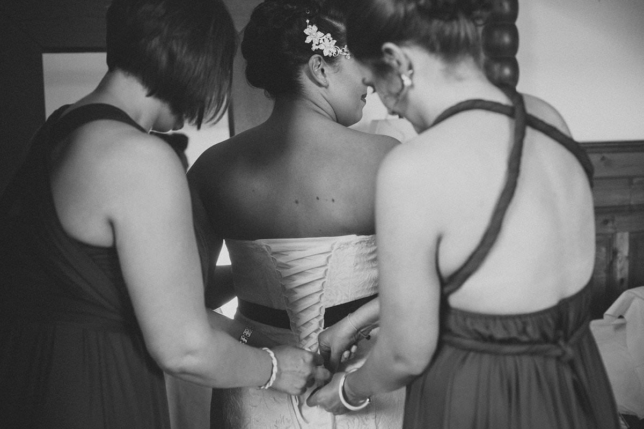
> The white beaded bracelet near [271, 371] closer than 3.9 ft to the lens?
no
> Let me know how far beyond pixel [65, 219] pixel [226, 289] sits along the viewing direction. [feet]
~2 ft
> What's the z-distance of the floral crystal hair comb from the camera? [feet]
~5 ft
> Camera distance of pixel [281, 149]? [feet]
~5 ft
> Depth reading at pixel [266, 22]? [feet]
~6 ft
